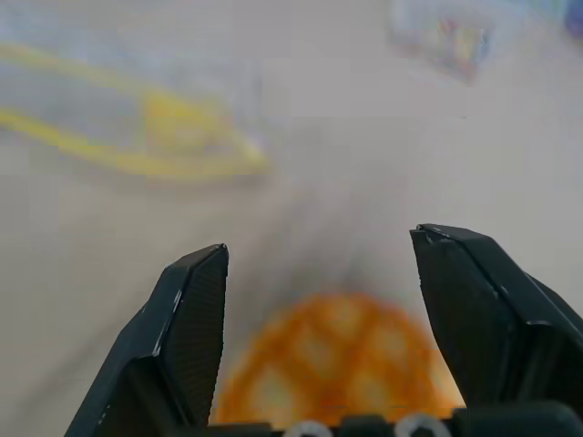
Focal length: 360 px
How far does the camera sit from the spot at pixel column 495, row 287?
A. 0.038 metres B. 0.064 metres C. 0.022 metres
B
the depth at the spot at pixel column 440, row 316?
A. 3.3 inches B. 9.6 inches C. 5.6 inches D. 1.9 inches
A
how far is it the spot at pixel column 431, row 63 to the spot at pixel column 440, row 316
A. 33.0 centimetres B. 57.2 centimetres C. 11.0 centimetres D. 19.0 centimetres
A
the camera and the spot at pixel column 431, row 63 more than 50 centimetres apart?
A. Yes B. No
B
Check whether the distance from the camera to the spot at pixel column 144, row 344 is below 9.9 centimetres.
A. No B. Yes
B
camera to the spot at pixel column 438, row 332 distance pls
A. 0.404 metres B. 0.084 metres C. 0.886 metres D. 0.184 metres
B
